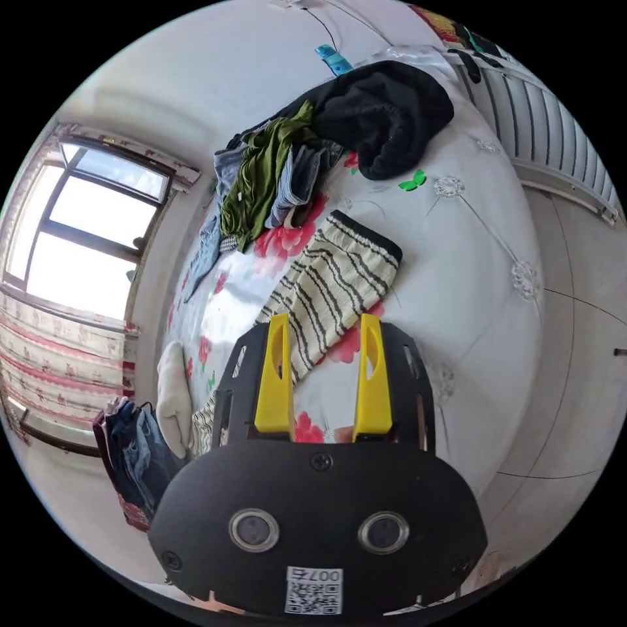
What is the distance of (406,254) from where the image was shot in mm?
159

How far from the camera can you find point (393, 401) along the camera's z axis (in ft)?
0.21

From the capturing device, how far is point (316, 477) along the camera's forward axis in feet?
0.13

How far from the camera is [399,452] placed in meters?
0.04

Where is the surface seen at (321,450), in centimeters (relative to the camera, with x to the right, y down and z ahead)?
(0.2, 4.0, 4.7)

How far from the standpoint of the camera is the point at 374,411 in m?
0.06

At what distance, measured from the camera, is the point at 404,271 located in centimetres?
15.7

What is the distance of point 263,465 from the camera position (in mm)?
43

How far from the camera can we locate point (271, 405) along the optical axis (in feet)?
0.22

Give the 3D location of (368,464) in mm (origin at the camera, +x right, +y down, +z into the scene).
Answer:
(16, 43, 42)

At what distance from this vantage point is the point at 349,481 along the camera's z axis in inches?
1.53

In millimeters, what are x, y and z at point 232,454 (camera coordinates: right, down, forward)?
(-25, 43, 45)
